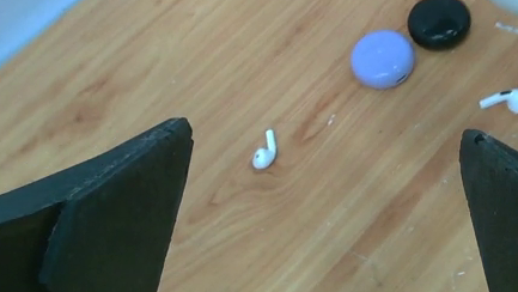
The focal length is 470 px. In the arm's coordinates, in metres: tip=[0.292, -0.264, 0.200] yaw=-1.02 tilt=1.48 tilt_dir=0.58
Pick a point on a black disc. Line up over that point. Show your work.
Black disc: at (440, 18)
Going straight down, the gripper lands at: (412, 267)
Offset right in the picture ≈ 0.039 m
Offset up in the picture ≈ 0.177 m
Picture right, in the arm's axes = (cos(yaw), sin(yaw)) = (cos(-1.02), sin(-1.02)) = (0.523, -0.852)
Picture up, in the arm's axes = (-sin(yaw), cos(yaw)) = (0.852, 0.523)
Move = offset right * picture right + offset up * picture up = 0.039 * (0.523, -0.852) + 0.177 * (0.852, 0.523) = (0.171, 0.059) m
Target = tip + move = (0.292, -0.264) + (0.171, 0.059) = (0.463, -0.205) m
Length of the move = sqrt(0.171^2 + 0.059^2) = 0.181 m
Lined up to begin with (within 0.02 m)? 0.181 >= 0.02, so no
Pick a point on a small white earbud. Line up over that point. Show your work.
Small white earbud: at (264, 157)
Going straight down, the gripper lands at: (412, 267)
Offset right in the picture ≈ -0.103 m
Offset up in the picture ≈ 0.081 m
Picture right, in the arm's axes = (cos(yaw), sin(yaw)) = (cos(-1.02), sin(-1.02)) = (0.523, -0.852)
Picture up, in the arm's axes = (-sin(yaw), cos(yaw)) = (0.852, 0.523)
Move = offset right * picture right + offset up * picture up = -0.103 * (0.523, -0.852) + 0.081 * (0.852, 0.523) = (0.015, 0.130) m
Target = tip + move = (0.292, -0.264) + (0.015, 0.130) = (0.307, -0.134) m
Length of the move = sqrt(0.015^2 + 0.130^2) = 0.131 m
Lined up to begin with (within 0.02 m)? 0.131 >= 0.02, so no
